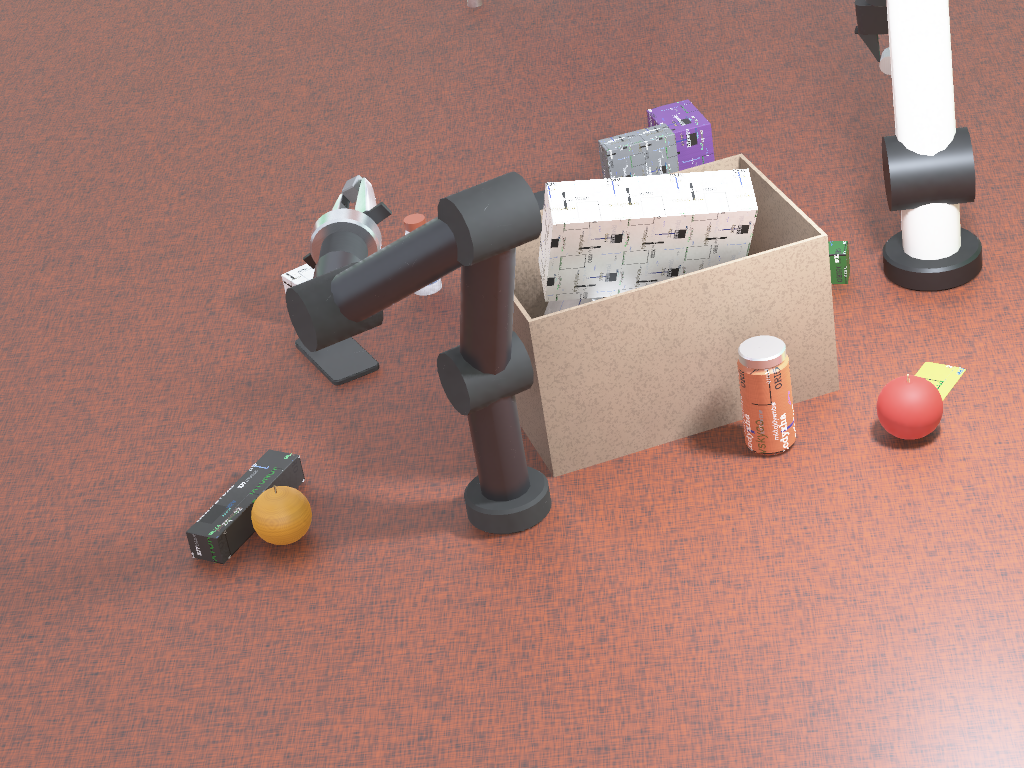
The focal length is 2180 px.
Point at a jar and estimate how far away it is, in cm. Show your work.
Position in the image: (766, 395)
Edge pixels: (760, 336), (772, 454)
Apparent size = √((772 − 760)² + (454 − 336)²) = 119 px
Physical size ≈ 14.4 cm
Depth = focal length × physical size / apparent size = 2180 × 14.4 / 119 = 263.8 cm
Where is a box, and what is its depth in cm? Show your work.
Position in the image: (641, 230)
Edge pixels: (540, 242), (753, 227)
Apparent size = √((753 − 540)² + (242 − 227)²) = 214 px
Physical size ≈ 25.4 cm
Depth = focal length × physical size / apparent size = 2180 × 25.4 / 214 = 258.7 cm
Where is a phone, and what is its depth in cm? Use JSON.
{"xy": [341, 361], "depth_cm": 293.9}
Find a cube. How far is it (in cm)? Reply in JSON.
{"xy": [352, 188], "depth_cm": 263.5}
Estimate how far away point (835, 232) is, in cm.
306.2
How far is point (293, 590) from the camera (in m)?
2.527
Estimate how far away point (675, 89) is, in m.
3.542
